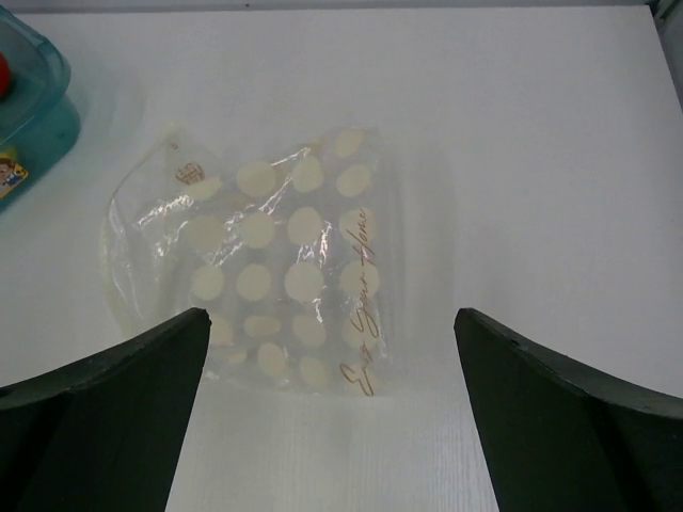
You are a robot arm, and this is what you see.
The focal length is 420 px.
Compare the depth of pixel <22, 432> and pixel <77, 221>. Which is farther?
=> Pixel <77, 221>
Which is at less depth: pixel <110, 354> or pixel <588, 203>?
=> Pixel <110, 354>
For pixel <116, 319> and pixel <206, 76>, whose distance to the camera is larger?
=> Pixel <206, 76>
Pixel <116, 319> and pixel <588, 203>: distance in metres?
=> 0.501 m
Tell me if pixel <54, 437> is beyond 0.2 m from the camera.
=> No
